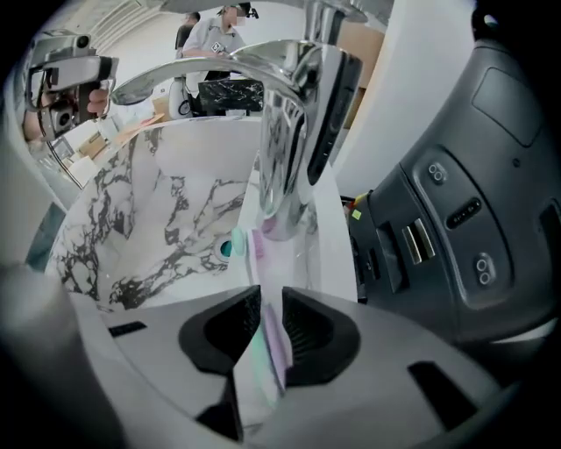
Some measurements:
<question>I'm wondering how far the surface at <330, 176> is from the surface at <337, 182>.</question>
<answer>54.2 cm</answer>
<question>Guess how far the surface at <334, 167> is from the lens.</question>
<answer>60.0 cm</answer>
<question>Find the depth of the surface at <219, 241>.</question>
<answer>27.2 cm</answer>
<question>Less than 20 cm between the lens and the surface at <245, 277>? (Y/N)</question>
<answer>Y</answer>
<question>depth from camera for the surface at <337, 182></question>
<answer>61.8 cm</answer>
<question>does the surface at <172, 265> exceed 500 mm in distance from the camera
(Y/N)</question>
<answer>N</answer>
